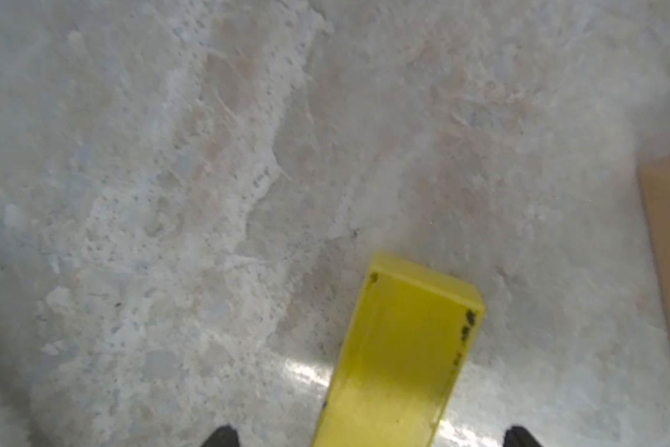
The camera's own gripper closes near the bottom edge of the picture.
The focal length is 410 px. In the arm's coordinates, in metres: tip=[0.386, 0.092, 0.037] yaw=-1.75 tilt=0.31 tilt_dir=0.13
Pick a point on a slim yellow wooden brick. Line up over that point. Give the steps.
Slim yellow wooden brick: at (391, 377)
Going straight down, the gripper lands at: (376, 423)
Error right in the picture ≈ 0.004 m
Error up in the picture ≈ 0.012 m
Picture right, in the arm's axes = (cos(yaw), sin(yaw)) = (cos(-1.75), sin(-1.75)) = (-0.178, -0.984)
Picture up, in the arm's axes = (-sin(yaw), cos(yaw)) = (0.984, -0.178)
Move = error right * picture right + error up * picture up = 0.004 * (-0.178, -0.984) + 0.012 * (0.984, -0.178) = (0.011, -0.006) m
New position = tip + move = (0.386, 0.092) + (0.011, -0.006) = (0.397, 0.086) m
Distance to move = sqrt(0.011^2 + (-0.006)^2) = 0.013 m
Lined up already (within 0.02 m)? 0.013 < 0.02, so yes
